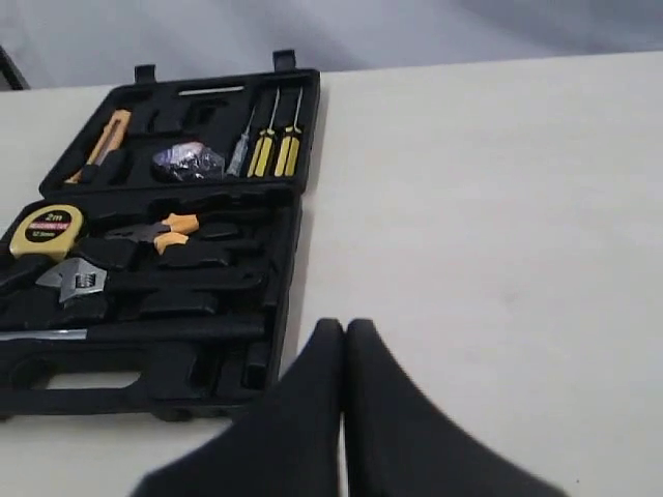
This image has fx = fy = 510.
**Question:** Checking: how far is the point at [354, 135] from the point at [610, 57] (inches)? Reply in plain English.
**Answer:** That's roughly 12.6 in.

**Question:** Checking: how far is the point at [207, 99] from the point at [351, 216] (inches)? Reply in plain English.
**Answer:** That's roughly 9.3 in.

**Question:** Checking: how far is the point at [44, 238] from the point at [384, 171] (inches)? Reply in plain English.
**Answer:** That's roughly 12.5 in.

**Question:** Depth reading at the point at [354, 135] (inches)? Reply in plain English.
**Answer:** That's 22.3 in.

